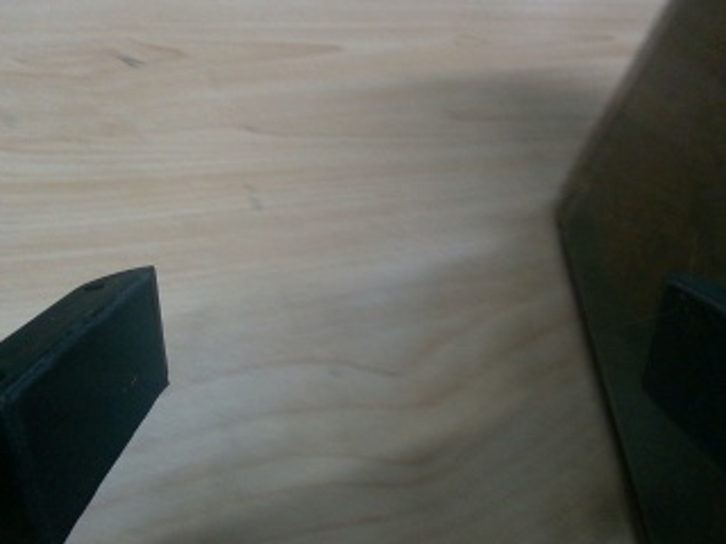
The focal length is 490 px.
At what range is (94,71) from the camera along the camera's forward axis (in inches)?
7.45

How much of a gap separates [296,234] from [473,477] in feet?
0.298

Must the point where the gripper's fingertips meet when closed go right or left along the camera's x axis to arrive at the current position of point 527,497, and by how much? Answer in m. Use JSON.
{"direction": "right", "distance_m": 0.035}

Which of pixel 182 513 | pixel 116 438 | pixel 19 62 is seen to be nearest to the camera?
pixel 116 438

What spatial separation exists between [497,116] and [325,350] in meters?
0.143

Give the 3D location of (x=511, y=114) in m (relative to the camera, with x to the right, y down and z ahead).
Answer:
(0.068, -0.073, 0.226)

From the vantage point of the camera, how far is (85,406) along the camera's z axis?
0.220ft

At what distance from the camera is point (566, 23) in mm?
292

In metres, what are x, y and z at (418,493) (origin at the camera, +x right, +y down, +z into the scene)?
(0.014, 0.057, 0.126)

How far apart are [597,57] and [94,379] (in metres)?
0.299

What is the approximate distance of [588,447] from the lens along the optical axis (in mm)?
141

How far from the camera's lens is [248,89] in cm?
20.1

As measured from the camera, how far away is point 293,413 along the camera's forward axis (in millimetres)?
130

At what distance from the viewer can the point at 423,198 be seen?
0.185 metres

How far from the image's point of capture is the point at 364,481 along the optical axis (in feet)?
0.411

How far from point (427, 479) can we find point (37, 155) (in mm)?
161

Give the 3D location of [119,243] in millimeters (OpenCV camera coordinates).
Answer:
(-75, -9, 149)

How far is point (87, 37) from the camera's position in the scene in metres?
0.200

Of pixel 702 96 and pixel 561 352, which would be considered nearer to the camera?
pixel 702 96

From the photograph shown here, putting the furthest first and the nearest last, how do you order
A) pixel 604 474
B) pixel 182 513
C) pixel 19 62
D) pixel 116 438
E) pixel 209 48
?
pixel 209 48, pixel 19 62, pixel 604 474, pixel 182 513, pixel 116 438

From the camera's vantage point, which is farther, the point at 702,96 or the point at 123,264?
the point at 123,264

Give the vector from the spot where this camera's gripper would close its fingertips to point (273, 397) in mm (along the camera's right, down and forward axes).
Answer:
(-33, 27, 19)

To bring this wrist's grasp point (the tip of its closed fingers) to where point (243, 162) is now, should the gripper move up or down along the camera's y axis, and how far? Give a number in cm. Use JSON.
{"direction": "up", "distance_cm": 4.7}

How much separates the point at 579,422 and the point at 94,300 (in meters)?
0.133

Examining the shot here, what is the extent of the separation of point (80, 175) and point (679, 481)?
187 millimetres

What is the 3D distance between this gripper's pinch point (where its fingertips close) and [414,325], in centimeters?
4.2

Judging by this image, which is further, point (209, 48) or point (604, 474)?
point (209, 48)
